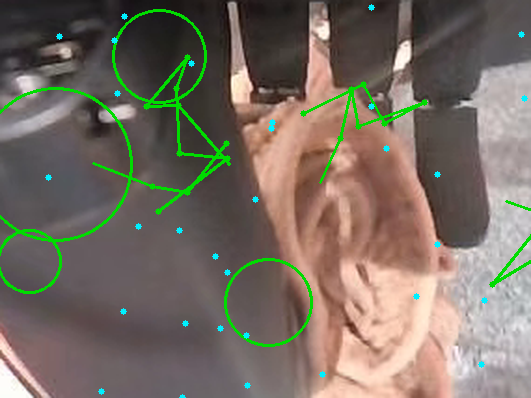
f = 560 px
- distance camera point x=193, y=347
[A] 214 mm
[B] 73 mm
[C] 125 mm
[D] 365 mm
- [B]
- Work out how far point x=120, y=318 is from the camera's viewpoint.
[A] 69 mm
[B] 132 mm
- [A]
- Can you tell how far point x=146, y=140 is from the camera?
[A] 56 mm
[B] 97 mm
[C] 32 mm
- [A]
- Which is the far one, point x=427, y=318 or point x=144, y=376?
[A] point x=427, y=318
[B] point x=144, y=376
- [A]
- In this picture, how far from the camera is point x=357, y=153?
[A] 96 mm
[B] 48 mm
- [A]
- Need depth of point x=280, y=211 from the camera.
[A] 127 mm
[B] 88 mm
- [B]
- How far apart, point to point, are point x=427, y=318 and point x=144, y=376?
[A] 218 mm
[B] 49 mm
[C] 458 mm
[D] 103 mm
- [B]
